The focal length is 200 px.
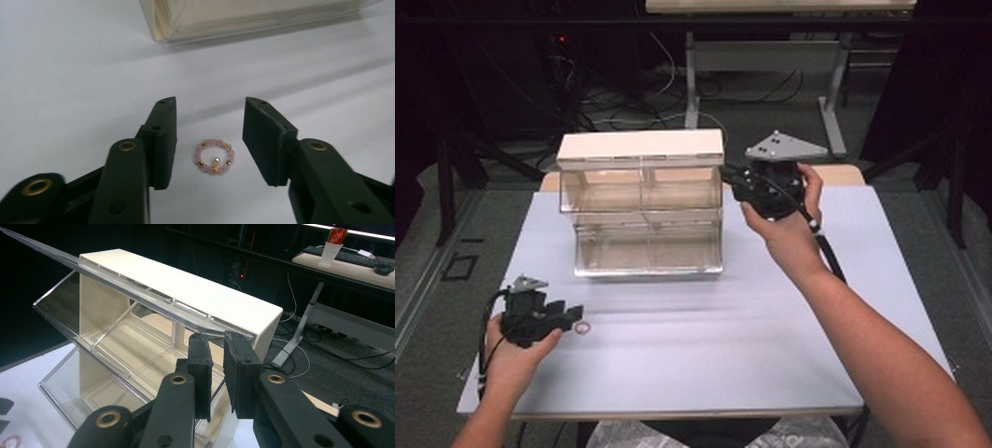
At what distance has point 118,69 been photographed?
16.2cm

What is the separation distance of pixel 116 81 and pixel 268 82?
0.131 meters

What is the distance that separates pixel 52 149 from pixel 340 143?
0.221m

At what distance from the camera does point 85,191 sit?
0.064 m

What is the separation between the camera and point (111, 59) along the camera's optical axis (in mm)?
164

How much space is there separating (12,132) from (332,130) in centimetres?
24.3

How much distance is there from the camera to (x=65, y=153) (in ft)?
0.424

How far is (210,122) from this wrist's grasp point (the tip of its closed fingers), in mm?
47

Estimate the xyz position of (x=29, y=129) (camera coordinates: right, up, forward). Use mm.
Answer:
(-110, -11, 131)

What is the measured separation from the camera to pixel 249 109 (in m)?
0.101

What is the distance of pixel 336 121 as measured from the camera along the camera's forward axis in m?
0.182

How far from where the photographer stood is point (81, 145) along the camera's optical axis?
13.3 centimetres

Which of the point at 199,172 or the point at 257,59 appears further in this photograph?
the point at 257,59

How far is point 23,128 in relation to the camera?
13.0 cm

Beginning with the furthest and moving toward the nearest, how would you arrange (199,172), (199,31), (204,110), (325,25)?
1. (325,25)
2. (199,31)
3. (204,110)
4. (199,172)

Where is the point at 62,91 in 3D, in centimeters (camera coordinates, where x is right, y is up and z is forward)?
(-9.8, 1.5, 14.6)

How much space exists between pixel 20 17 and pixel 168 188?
18.3cm

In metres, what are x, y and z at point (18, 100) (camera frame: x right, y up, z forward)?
(-0.122, 0.008, 0.137)

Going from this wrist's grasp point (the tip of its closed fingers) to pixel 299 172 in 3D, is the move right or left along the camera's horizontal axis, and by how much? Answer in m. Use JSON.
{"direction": "right", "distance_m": 0.026}

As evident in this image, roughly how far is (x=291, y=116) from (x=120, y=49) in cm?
15.8

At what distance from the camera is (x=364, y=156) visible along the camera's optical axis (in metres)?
0.172

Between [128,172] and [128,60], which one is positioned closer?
[128,172]

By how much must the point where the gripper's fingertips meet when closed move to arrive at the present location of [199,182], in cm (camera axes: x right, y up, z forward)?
(-0.9, -4.6, 2.6)

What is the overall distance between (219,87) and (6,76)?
157 mm

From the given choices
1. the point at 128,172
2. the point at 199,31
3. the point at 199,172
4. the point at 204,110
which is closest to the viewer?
the point at 128,172

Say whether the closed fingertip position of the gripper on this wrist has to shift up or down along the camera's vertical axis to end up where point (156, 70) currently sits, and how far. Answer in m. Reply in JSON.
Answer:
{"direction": "up", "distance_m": 0.037}

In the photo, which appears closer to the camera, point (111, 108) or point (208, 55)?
point (111, 108)
